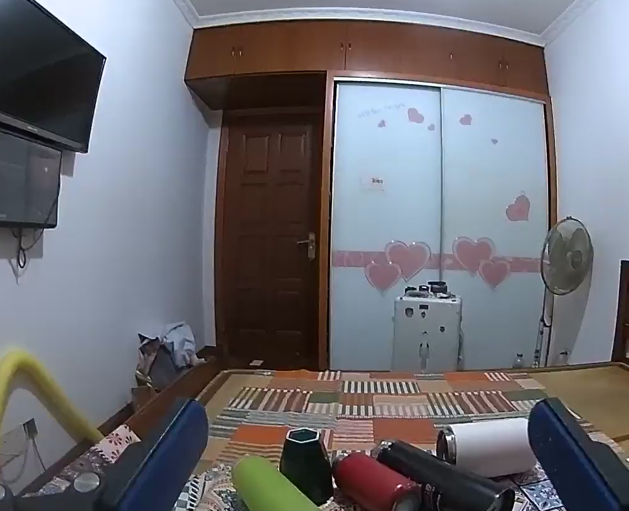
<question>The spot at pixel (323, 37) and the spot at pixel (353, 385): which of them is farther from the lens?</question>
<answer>spot at pixel (323, 37)</answer>
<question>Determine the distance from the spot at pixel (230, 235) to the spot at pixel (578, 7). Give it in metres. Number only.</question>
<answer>3.01</answer>
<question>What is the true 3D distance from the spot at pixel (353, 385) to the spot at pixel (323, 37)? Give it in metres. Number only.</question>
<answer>2.18</answer>
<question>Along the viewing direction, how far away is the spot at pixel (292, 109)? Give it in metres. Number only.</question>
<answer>2.97</answer>
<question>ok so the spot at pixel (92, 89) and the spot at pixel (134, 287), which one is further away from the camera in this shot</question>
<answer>spot at pixel (134, 287)</answer>
